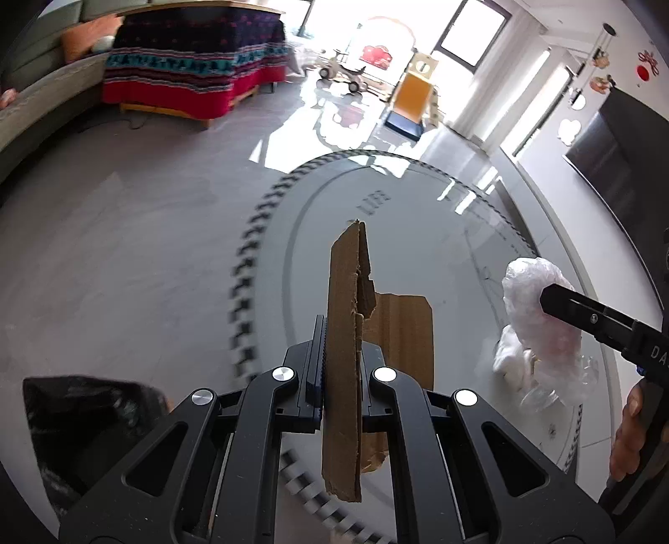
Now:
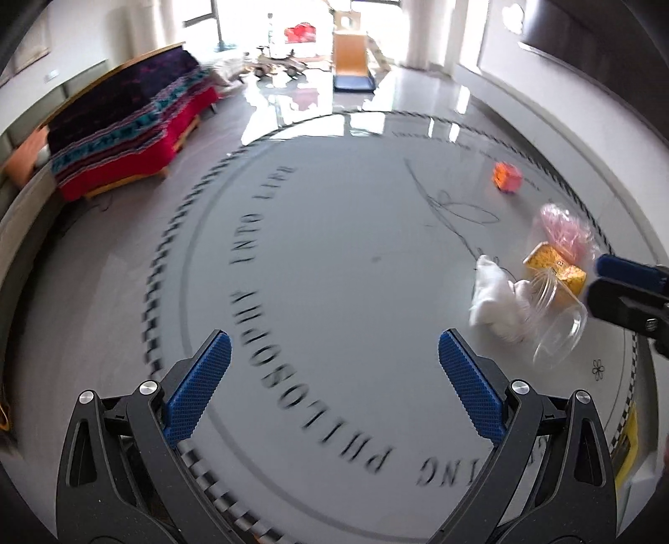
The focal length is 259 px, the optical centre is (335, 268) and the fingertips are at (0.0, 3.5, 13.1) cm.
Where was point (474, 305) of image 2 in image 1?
[499, 356]
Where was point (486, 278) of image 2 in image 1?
[509, 341]
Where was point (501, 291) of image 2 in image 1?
[518, 352]
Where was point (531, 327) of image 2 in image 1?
[528, 383]
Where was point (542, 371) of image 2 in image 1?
[524, 415]
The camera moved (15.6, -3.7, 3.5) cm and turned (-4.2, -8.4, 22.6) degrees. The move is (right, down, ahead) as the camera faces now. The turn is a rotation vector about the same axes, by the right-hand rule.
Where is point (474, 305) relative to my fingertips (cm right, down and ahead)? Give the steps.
In image 1: (499, 356)
Lens distortion: too large to triangulate
Depth by eye: about 22.1 cm
Right of the camera: about 13.4 cm
Down from the camera: about 3.6 cm
Offset = (right, down, depth) - fingertips = (13.4, 3.6, 22.1) - (0.0, 3.5, 13.1) = (13.4, 0.1, 9.0) cm
Between the fingers? no
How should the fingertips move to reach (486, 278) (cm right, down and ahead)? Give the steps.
In image 1: (509, 341)
Lens distortion: too large to triangulate
Depth by eye: about 22.4 cm
Right of the camera: about 14.8 cm
Down from the camera: about 1.0 cm
Offset = (right, down, depth) - fingertips = (14.8, 1.0, 22.4) - (0.0, 3.5, 13.1) = (14.8, -2.5, 9.3) cm
Between the fingers? no
